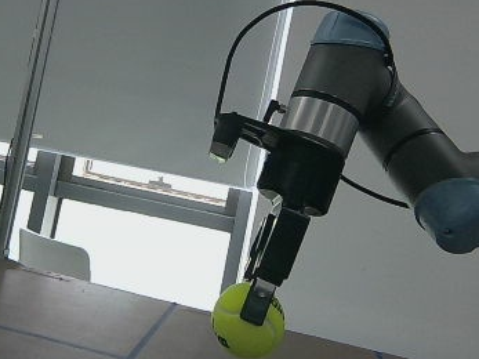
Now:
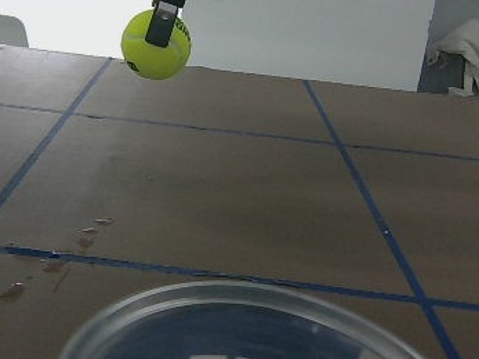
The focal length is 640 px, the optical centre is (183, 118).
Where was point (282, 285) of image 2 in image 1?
out of view
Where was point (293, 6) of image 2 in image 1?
[361, 267]
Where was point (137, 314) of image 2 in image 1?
out of view
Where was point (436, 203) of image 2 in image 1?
out of view
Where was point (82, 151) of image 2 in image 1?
out of view
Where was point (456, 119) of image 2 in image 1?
out of view
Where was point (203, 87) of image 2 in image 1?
hidden
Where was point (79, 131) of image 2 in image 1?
out of view
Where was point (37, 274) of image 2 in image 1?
out of view
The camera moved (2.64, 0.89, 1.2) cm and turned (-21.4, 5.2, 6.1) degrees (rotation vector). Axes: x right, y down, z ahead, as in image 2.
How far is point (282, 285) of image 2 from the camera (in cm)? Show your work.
In image 1: out of view, so can't triangulate
Estimated depth ≈ 55.4 cm
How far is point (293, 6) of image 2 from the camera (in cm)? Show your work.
In image 1: (361, 267)
Lens distortion: small
Without the rotation = (361, 267) rotated by (21.4, -5.2, -6.1) degrees = (299, 8)
Disparity in x = 299 - 293 = 6 px, too small to triangulate
Estimated depth ≈ 241.8 cm
